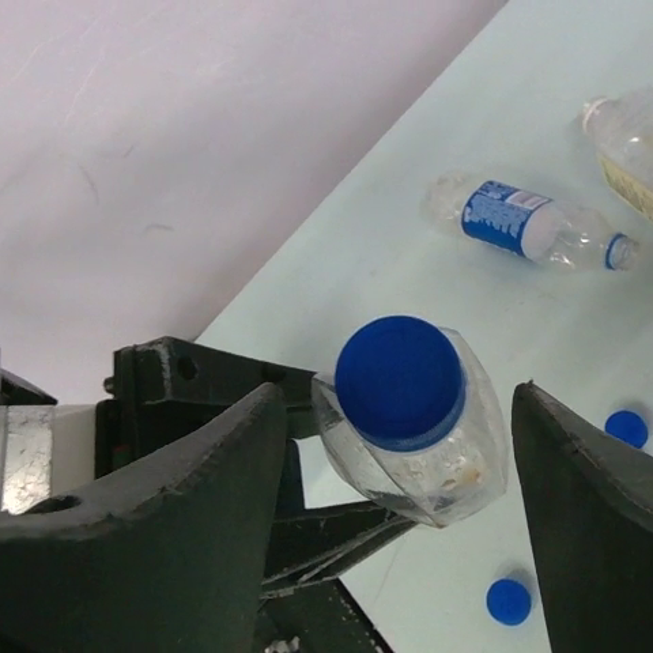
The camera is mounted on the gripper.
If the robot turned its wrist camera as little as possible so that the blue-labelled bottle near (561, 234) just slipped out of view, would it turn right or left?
left
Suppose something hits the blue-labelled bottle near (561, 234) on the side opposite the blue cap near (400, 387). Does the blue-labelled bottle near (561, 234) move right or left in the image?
left
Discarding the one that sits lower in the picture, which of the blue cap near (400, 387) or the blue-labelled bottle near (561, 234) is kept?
the blue-labelled bottle
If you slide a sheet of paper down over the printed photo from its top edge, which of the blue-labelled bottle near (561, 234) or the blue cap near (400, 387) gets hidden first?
the blue-labelled bottle
